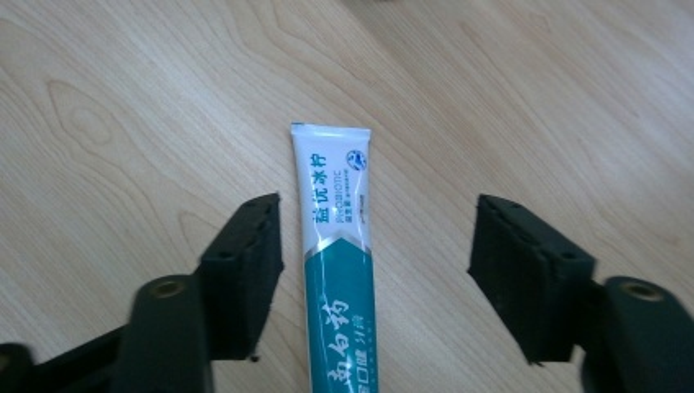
1. Can you see whether the point at x=382, y=66 or the toothpaste tube at x=337, y=271 is farther from the camera?
The point at x=382, y=66.
2. Quick sanity check: the point at x=560, y=51 more than 10 cm out from the camera?
Yep.
3. Estimate the real-world distance between the point at x=666, y=195 and the toothpaste tube at x=337, y=271.
Approx. 25.1 cm.
